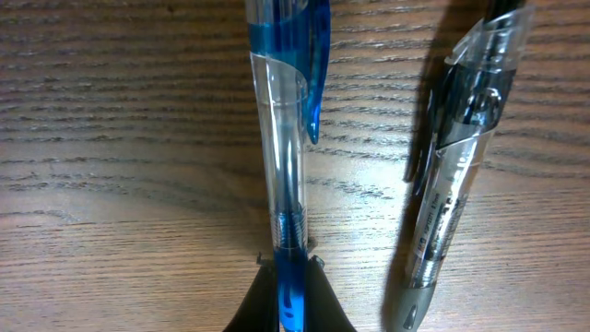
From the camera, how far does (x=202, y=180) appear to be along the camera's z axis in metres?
0.08

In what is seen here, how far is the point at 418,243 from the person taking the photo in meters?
0.09

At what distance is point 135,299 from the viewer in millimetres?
113

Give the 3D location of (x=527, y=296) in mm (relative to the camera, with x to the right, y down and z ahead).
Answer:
(94, 53, 119)

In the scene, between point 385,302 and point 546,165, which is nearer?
point 546,165

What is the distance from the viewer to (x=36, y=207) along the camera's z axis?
0.288 feet

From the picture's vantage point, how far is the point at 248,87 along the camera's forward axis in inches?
2.75

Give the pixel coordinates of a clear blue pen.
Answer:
[279,138]

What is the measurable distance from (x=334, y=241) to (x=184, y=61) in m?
0.07

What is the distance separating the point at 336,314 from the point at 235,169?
0.144 feet

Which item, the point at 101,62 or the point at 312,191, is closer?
the point at 101,62

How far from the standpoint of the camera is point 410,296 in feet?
0.33

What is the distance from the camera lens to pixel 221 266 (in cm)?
10.4

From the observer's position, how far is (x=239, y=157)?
3.15 inches

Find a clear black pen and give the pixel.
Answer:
(457, 158)

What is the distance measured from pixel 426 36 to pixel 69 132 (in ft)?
0.29

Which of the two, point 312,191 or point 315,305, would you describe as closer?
point 315,305

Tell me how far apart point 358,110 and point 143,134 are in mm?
54

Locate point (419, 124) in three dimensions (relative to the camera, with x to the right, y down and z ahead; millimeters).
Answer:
(32, -10, 76)
